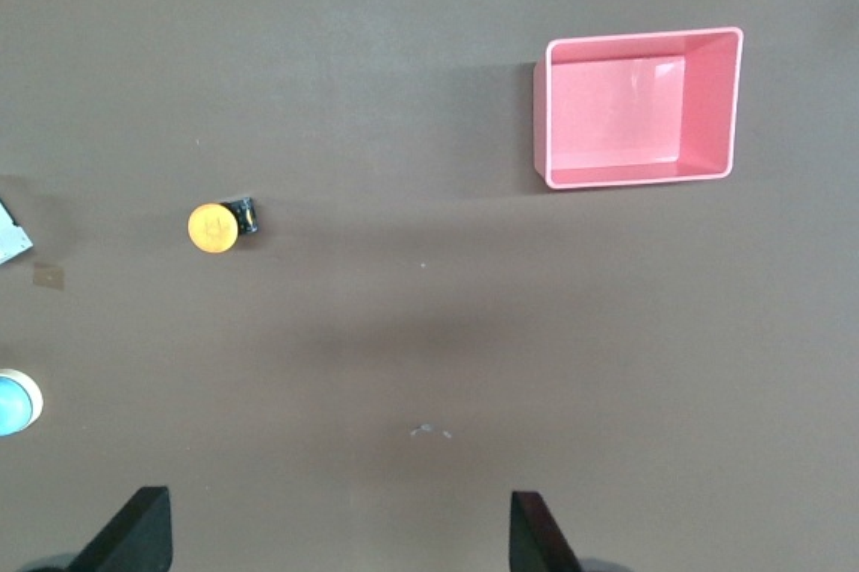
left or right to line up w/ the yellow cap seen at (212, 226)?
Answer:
left
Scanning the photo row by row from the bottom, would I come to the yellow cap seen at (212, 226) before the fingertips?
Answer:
no
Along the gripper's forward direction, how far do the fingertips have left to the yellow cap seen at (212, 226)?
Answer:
roughly 0.303 m
